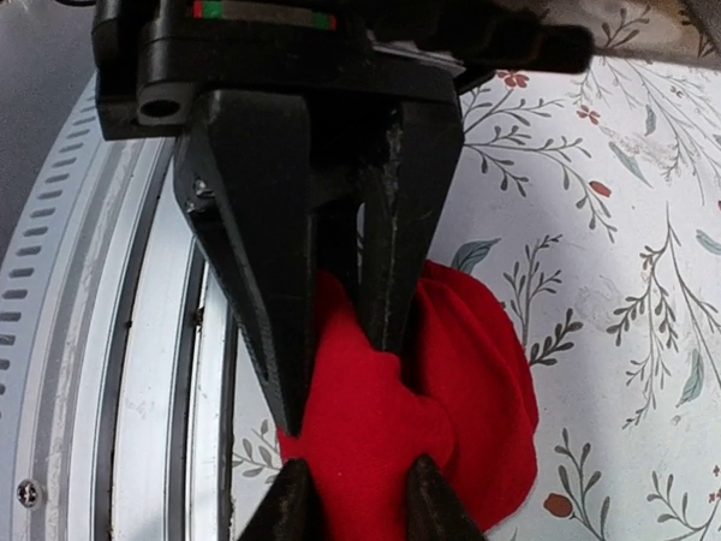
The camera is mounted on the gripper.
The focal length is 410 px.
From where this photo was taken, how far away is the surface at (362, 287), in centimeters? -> 9.8 cm
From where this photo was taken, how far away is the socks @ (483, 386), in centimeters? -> 10.2 cm
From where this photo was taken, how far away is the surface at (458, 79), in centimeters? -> 10.5 cm
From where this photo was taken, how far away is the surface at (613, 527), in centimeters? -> 9.8 cm
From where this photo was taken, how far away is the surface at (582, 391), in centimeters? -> 12.1 cm
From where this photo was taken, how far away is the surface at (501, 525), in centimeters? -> 10.2 cm
